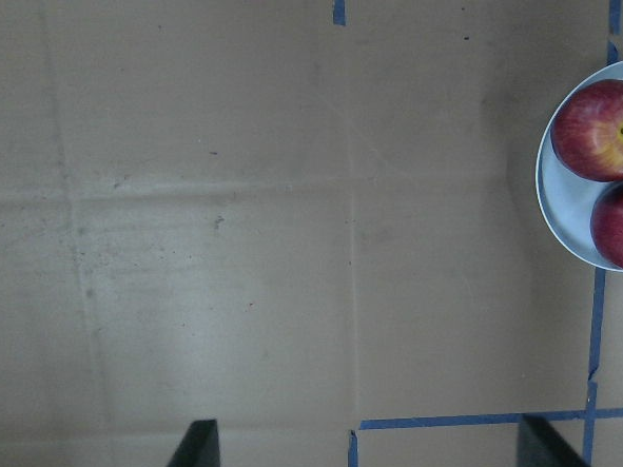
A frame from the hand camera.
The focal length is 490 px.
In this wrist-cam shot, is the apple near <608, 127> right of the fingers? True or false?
true
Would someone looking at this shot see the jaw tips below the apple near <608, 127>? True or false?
true
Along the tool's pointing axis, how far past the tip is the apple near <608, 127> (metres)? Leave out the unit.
0.222
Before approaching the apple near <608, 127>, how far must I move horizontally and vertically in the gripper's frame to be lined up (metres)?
right by 0.196 and up by 0.131
